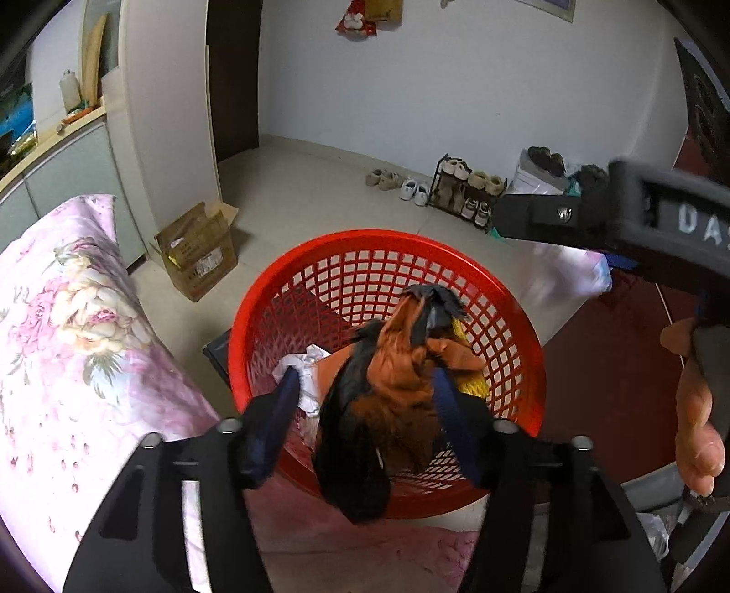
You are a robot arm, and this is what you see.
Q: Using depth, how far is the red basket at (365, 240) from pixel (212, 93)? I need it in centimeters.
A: 205.1 centimeters
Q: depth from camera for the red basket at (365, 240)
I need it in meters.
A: 0.221 meters
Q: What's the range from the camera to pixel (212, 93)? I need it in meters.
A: 1.313 meters
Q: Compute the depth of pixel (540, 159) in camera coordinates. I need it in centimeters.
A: 107.7 centimeters
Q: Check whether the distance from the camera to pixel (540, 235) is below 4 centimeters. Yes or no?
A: no
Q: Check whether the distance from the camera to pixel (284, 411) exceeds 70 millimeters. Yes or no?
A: yes
